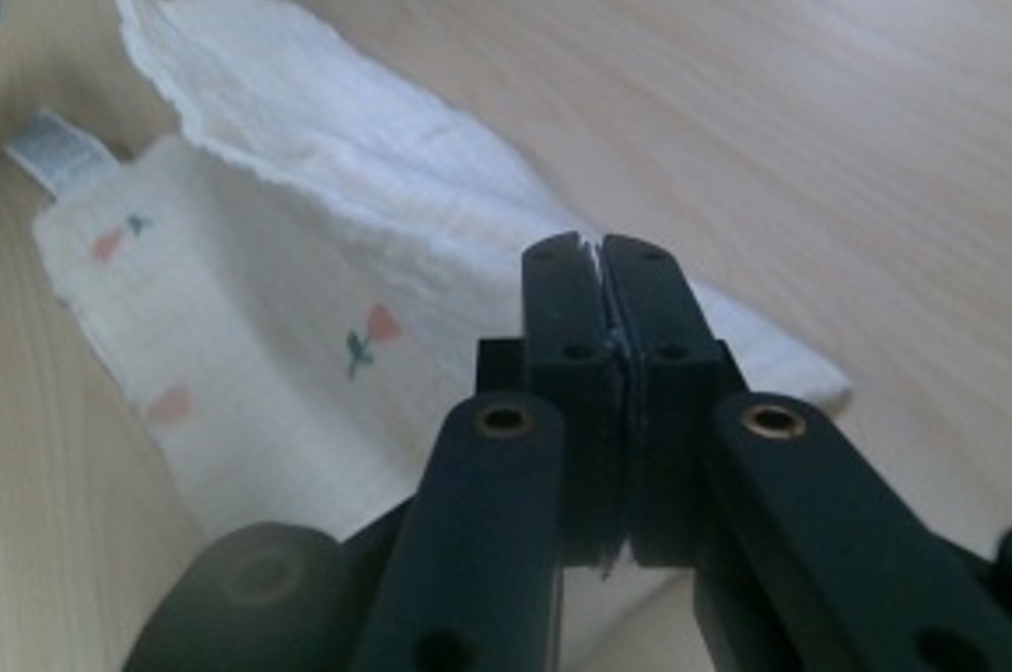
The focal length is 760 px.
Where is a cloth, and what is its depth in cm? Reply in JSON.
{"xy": [285, 264], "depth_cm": 26.7}
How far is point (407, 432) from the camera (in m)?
0.215
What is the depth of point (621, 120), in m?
0.277
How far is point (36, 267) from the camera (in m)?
0.305
